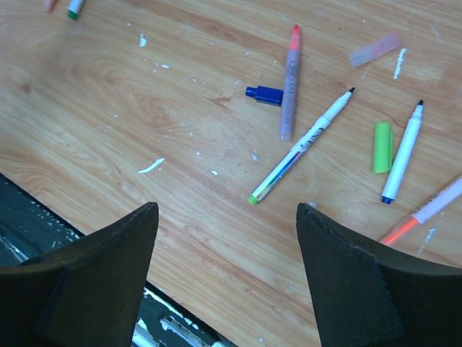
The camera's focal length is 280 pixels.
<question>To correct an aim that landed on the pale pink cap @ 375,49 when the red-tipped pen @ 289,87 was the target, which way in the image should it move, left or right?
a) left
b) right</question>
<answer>a</answer>
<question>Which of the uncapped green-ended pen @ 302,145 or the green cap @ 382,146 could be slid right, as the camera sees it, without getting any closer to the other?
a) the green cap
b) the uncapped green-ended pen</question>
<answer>a</answer>
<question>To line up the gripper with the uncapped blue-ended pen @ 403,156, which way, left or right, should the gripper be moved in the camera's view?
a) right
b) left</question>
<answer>a</answer>
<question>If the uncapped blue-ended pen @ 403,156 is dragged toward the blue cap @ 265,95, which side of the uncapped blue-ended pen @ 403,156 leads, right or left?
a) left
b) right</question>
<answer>a</answer>
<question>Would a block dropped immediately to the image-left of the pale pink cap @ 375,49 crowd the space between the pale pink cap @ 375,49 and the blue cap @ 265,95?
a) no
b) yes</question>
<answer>b</answer>
